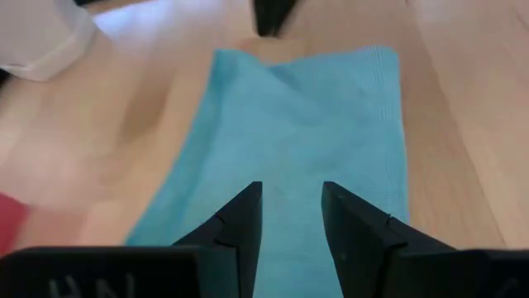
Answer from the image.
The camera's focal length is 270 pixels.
(1) how much do i slide the jaws over and up or down so they're lined up on the teal blue towel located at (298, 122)
Use millimeters.
Solution: 14 mm right and 6 mm up, roughly.
(2) What is the forward (approach-axis) distance from the jaw tips to the teal blue towel in millimeters?
Solution: 103 mm along the approach axis.
